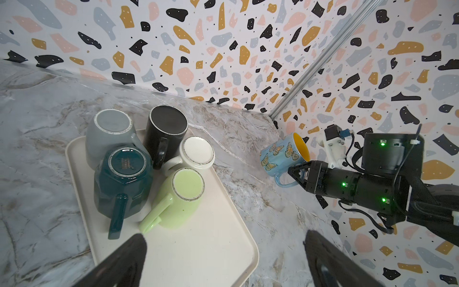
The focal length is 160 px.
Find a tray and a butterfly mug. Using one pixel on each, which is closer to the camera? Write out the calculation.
Tray: at (198, 251), depth ≈ 31.3 cm
Butterfly mug: at (283, 151), depth ≈ 41.6 cm
Compare the depths: 31.3 < 41.6
Answer: tray
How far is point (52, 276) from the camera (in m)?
0.211
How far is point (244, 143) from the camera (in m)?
0.576
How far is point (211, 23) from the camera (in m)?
0.429
